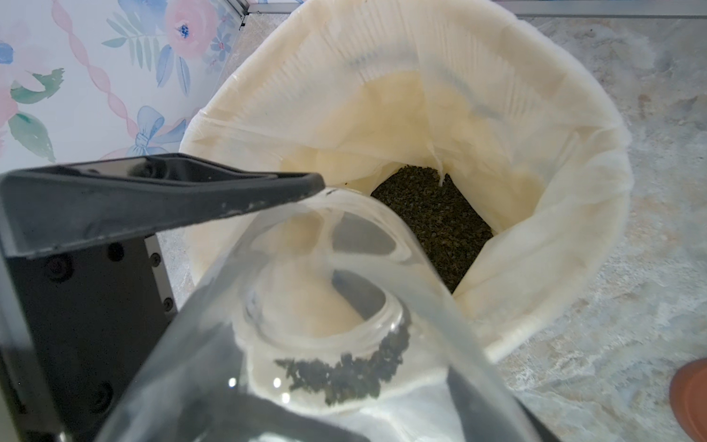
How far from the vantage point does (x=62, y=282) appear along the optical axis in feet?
0.290

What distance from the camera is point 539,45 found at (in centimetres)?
16.8

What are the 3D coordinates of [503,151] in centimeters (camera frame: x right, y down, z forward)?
(11.9, -5.3, 26.6)

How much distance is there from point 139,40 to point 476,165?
0.684 meters

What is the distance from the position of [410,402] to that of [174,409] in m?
0.056

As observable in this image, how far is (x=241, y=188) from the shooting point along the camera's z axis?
0.297 feet

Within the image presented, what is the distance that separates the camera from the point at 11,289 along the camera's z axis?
0.078 meters

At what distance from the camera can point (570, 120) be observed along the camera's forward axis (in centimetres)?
16.6

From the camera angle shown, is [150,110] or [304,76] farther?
[150,110]

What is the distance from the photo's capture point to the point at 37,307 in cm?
8.3

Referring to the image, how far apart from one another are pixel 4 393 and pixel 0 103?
621mm

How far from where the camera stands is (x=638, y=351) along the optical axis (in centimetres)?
37.3

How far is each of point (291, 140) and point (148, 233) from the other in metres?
0.243

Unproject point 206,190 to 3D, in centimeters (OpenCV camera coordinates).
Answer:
(-4.1, -0.8, 8.5)

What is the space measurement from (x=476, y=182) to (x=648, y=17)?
1.062 ft

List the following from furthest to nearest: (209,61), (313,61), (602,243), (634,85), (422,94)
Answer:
(209,61) > (634,85) > (422,94) > (313,61) > (602,243)

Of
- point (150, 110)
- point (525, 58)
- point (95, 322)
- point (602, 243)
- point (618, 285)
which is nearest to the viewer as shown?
point (95, 322)

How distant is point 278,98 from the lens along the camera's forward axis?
0.908 ft

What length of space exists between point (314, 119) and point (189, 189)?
0.808ft

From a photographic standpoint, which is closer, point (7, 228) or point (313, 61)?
point (7, 228)

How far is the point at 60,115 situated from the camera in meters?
0.516

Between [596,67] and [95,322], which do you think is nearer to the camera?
[95,322]

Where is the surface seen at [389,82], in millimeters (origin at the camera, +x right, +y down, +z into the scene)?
(35, -133, 322)
